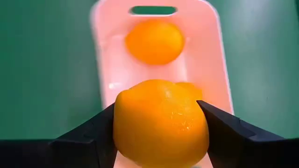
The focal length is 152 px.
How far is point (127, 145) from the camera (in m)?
0.075
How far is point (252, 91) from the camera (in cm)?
27.9
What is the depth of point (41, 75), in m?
0.193
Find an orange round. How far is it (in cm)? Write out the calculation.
Position in the image: (154, 41)
Edge pixels: (133, 27), (177, 56)
Apparent span = sqrt((177 - 133)^2 + (56 - 27)^2) = 53 px
True span ≈ 6.9 cm
Distance = focal length * true span / apparent span = 152 * 6.9 / 53 = 19.8 cm
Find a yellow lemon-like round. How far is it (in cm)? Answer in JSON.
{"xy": [160, 123], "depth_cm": 7.3}
